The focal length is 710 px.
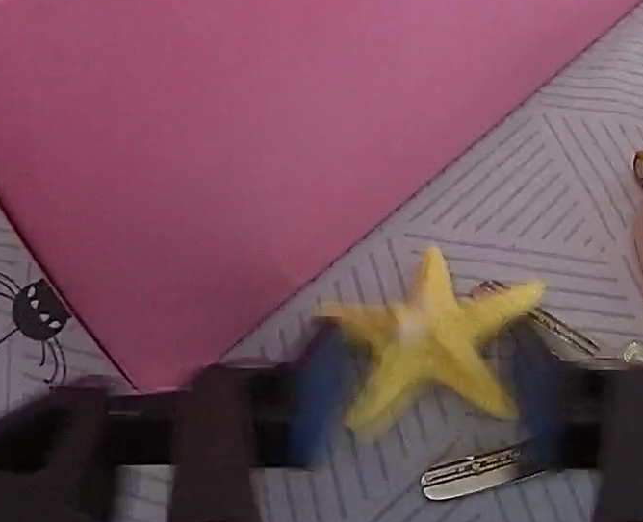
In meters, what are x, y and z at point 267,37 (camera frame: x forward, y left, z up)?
(0.122, 0.010, 0.039)

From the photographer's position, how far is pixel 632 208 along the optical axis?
7.50 inches

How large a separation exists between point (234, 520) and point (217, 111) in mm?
79

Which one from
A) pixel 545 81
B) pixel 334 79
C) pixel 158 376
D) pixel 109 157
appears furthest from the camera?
pixel 545 81

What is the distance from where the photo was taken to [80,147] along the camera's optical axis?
0.109 m

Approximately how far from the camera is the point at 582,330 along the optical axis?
171mm

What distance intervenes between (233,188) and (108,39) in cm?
4.8

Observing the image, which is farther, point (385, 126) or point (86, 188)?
point (385, 126)

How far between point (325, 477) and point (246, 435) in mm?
86

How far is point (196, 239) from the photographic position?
0.471ft

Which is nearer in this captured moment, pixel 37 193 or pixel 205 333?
pixel 37 193

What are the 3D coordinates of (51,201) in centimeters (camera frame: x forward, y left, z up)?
(11.2, 4.4, 0.9)

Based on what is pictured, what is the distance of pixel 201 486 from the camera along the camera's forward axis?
0.233 feet

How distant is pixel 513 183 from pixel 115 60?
132 millimetres

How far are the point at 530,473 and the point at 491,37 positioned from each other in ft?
0.359

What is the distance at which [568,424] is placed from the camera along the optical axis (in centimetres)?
8.6

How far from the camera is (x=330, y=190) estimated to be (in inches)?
6.56

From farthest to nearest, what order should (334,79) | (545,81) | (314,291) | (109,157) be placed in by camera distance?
(545,81)
(314,291)
(334,79)
(109,157)

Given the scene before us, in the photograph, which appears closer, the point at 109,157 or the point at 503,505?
the point at 109,157

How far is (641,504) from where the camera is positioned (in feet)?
0.205

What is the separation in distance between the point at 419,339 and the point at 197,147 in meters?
0.056

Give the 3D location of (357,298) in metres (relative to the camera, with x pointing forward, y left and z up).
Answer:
(0.188, -0.009, -0.010)

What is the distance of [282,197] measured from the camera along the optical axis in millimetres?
155
